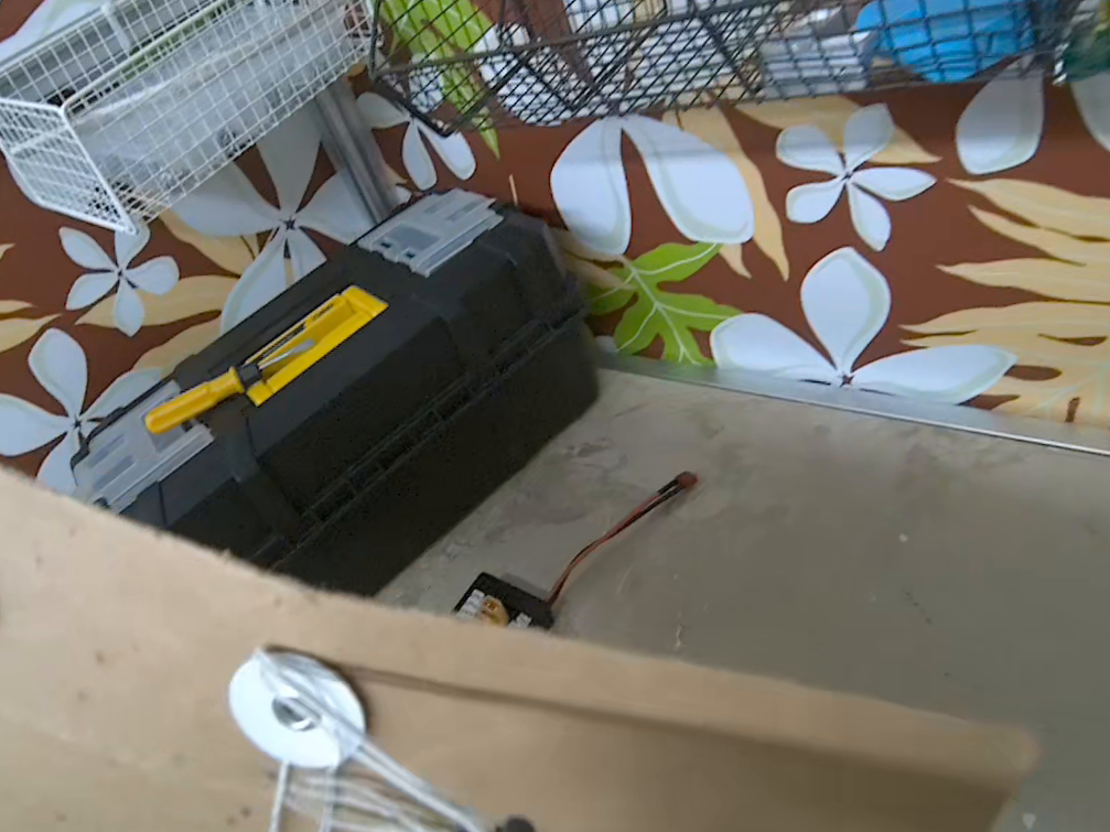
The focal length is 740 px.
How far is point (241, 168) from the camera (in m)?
0.71
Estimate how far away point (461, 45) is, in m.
0.61
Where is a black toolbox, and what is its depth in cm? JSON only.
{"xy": [384, 399], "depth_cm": 54.5}
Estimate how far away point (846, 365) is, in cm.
59.4
